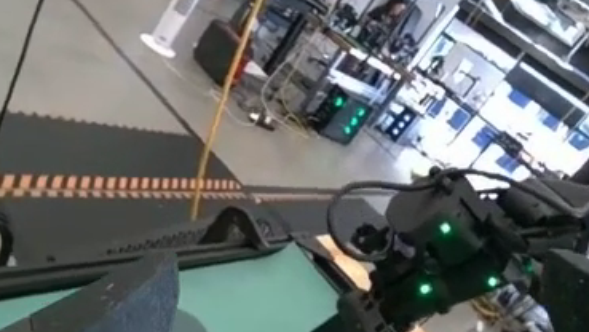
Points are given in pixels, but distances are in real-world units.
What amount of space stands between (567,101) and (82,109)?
3774 mm

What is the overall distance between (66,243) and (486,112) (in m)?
3.82

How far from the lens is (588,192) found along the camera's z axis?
18.27 inches

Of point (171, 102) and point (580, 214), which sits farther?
point (171, 102)

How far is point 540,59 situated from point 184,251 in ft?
15.06

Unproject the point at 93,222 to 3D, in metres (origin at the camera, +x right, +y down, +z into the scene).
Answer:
(-0.752, 0.214, 1.948)

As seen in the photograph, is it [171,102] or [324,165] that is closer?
[171,102]

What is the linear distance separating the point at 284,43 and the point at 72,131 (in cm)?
257.5

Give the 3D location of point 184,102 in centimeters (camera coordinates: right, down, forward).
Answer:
(-72.6, -41.4, 346.9)

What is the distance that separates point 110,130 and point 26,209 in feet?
2.87

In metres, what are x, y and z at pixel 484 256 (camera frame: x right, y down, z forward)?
(0.165, 0.078, 0.440)

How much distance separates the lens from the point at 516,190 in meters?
0.46

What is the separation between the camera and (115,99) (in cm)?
292.4

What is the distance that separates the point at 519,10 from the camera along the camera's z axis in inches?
184.97

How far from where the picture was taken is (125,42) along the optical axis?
12.125 feet

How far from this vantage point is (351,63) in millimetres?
4703

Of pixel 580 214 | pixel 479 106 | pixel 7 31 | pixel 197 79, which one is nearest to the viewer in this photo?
pixel 580 214

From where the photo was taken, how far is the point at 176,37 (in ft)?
13.70

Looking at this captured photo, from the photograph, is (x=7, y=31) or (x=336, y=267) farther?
(x=7, y=31)

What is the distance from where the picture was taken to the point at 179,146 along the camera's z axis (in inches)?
114.11

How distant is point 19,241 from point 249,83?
298.7cm

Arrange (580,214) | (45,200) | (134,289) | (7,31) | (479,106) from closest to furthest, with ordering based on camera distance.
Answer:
(134,289) → (580,214) → (45,200) → (7,31) → (479,106)

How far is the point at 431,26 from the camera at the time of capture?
482.1 centimetres
